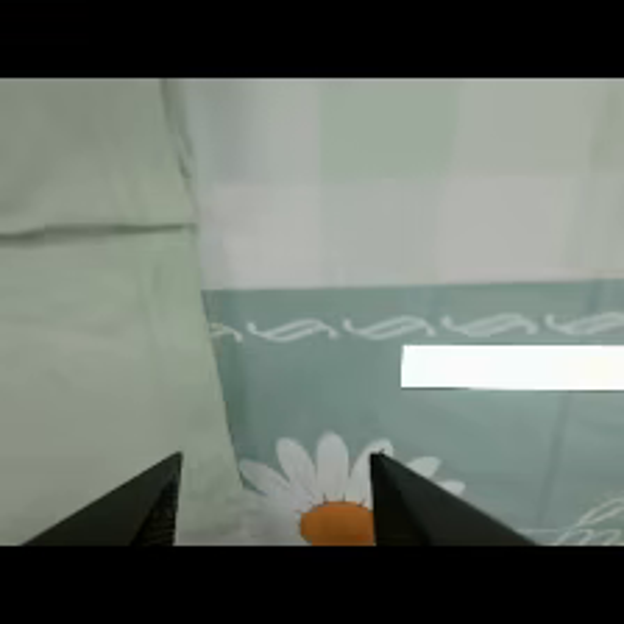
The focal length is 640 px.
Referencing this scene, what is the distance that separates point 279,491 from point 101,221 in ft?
0.493

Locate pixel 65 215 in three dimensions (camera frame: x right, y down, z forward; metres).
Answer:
(-0.071, -0.045, 0.221)

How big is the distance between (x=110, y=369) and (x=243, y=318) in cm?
6.2

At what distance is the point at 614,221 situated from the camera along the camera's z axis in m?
0.213

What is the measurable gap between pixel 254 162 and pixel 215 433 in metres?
0.123

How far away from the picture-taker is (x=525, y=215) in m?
0.213

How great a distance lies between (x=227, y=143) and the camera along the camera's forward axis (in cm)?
20.4

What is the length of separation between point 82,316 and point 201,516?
0.406ft

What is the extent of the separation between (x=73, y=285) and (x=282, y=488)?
5.27 inches

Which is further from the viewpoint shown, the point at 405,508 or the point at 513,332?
the point at 513,332

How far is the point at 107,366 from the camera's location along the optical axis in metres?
0.261

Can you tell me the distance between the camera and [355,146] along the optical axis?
20.2 cm

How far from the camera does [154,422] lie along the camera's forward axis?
0.278 m

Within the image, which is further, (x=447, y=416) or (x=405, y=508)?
(x=447, y=416)

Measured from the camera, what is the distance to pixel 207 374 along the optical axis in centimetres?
26.1

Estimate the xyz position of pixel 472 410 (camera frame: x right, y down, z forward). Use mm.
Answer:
(83, 26, 263)

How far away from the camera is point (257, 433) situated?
27.9 cm

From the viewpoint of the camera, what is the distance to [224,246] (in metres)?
0.226

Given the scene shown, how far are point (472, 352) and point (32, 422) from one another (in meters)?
0.189

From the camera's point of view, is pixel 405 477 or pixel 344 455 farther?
pixel 344 455

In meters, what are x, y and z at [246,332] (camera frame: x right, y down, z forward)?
(-0.009, -0.006, 0.247)
